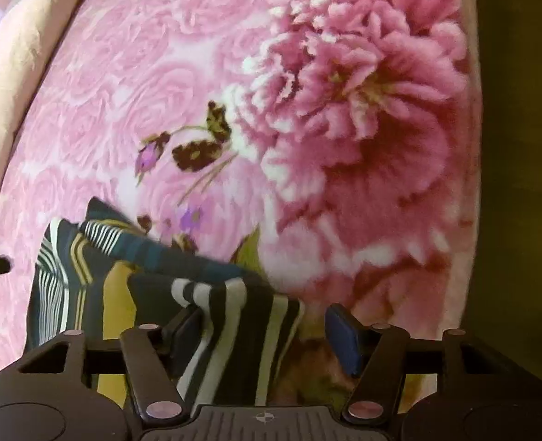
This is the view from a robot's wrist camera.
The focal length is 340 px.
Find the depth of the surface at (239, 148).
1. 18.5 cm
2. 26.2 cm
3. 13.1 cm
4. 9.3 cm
2
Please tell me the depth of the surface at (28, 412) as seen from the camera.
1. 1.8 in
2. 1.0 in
1
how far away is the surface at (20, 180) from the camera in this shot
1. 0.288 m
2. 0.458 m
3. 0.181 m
2
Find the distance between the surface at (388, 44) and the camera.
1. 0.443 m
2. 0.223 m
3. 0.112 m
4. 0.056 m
2
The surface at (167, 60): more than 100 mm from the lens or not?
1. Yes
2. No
1
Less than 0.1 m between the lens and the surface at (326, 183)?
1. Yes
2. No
2
